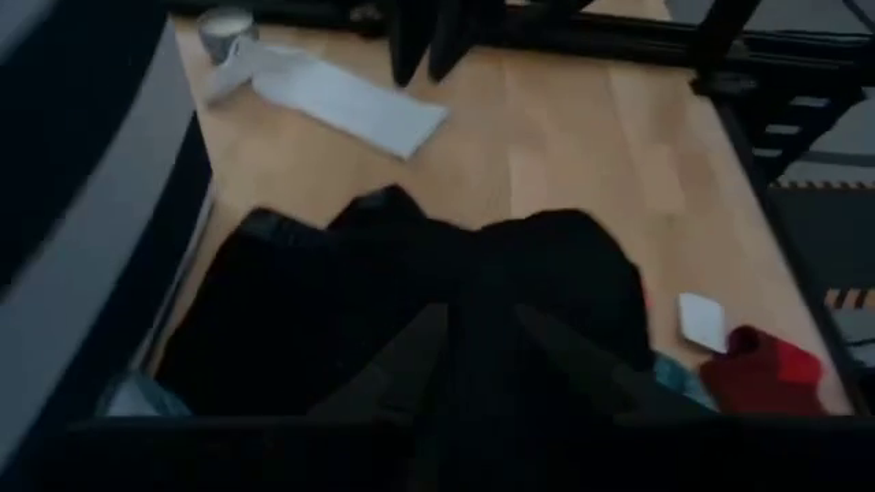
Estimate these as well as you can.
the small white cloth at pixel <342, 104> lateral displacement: left: 11.9 centimeters
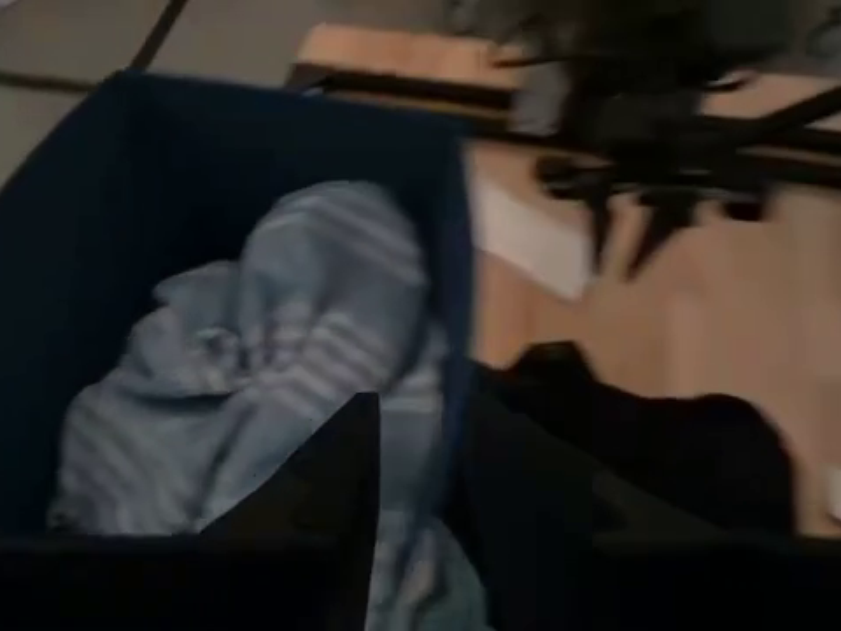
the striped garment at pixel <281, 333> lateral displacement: left: 7.2 centimeters
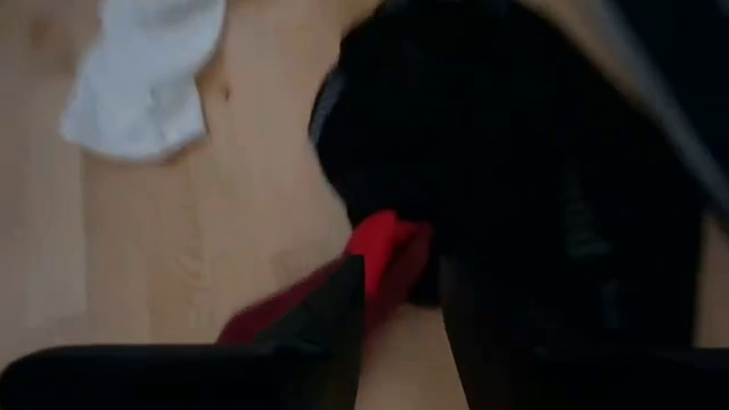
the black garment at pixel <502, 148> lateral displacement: right: 7.5 centimeters
